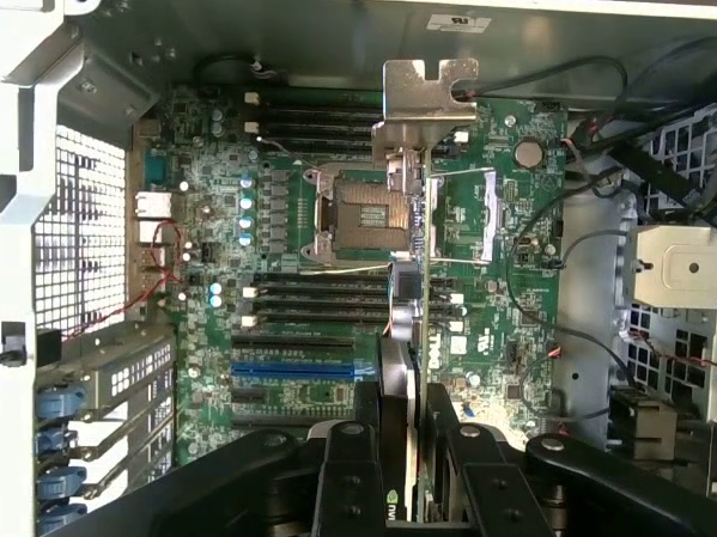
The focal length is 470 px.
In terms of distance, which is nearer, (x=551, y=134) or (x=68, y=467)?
(x=68, y=467)

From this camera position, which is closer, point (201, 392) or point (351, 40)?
point (351, 40)

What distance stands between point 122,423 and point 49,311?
0.085 meters

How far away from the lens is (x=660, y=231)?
0.269m

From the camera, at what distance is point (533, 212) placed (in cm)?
34.7

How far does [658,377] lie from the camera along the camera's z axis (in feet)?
1.067

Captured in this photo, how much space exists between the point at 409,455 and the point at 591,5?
0.196 m

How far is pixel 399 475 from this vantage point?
0.456ft

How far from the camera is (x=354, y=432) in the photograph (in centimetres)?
11.1

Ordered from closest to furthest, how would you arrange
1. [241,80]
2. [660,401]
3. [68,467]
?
[68,467] < [660,401] < [241,80]

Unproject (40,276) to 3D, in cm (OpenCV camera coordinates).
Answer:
(-14.6, 0.4, 21.6)

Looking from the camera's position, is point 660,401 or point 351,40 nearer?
point 351,40

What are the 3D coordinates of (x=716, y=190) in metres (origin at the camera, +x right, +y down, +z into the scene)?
(0.208, -0.045, 0.268)

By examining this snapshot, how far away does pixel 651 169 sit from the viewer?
323mm

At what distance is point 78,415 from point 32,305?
0.073m

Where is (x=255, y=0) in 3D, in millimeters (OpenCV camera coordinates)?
(-44, -115, 202)

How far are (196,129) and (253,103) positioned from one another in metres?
0.048

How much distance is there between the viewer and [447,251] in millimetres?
348

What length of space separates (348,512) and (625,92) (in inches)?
12.30

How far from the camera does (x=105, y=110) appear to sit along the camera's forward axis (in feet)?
0.836

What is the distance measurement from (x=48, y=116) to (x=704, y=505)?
0.845 ft

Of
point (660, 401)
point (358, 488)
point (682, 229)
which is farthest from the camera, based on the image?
point (660, 401)

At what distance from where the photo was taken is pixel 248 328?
0.348m
